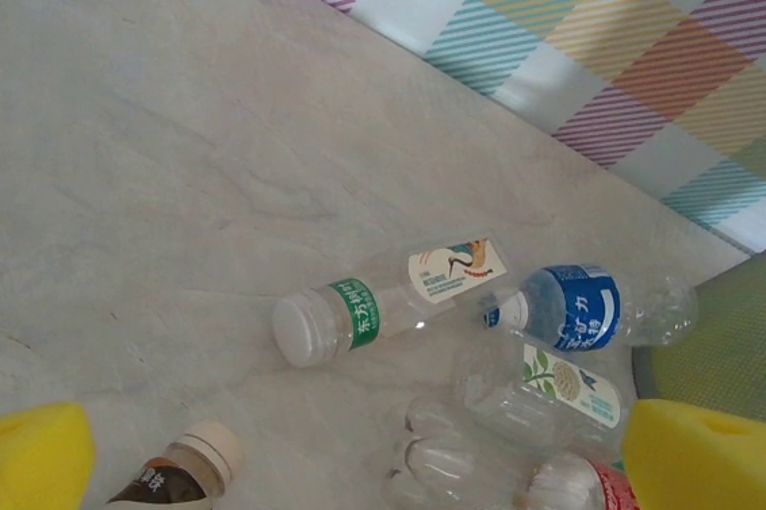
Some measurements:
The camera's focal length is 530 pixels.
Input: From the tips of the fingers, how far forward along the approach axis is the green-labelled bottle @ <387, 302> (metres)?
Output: about 0.186 m
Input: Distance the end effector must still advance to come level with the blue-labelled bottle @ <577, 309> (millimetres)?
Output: about 240 mm
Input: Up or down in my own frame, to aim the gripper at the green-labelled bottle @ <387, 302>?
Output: down
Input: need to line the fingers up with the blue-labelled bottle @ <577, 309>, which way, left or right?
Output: right
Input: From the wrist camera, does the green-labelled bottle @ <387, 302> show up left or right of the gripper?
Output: right
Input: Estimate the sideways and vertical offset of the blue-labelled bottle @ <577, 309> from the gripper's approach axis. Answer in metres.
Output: 0.157 m right, 0.140 m down
